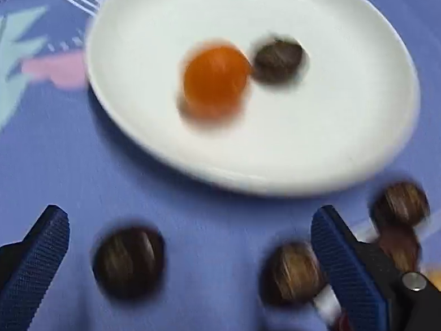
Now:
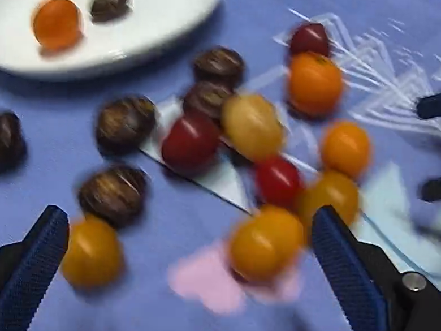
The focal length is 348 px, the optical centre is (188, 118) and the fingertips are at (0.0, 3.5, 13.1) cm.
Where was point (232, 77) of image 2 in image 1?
[412, 223]
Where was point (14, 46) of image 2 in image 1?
[138, 86]
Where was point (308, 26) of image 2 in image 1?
out of view
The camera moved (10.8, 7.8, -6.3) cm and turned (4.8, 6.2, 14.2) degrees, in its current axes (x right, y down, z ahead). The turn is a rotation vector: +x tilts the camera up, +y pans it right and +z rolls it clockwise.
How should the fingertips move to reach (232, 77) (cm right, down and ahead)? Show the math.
Same point in image 1: (412, 223)
Lens distortion: too large to triangulate
Depth by eye: about 25.2 cm
Right of the camera = (x - centre x) * depth / focal length = (232 - 188) * 25.2 / 348 = 3.2 cm
Down from the camera = (y - centre y) * depth / focal length = (77 - 118) * 25.2 / 348 = -3.0 cm
From the fingertips = (right, down, depth) - fingertips = (3.2, -3.0, 25.2) - (0.0, 3.5, 13.1) = (3.2, -6.5, 12.1) cm
Between the fingers? no
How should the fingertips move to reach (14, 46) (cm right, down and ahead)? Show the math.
Same point in image 1: (138, 86)
Lens distortion: too large to triangulate
Depth by eye: about 30.5 cm
Right of the camera: about -17.0 cm
Down from the camera: about -7.1 cm
From the fingertips = (right, down, depth) - fingertips = (-17.0, -7.1, 30.5) - (0.0, 3.5, 13.1) = (-17.0, -10.6, 17.4) cm
Between the fingers? no
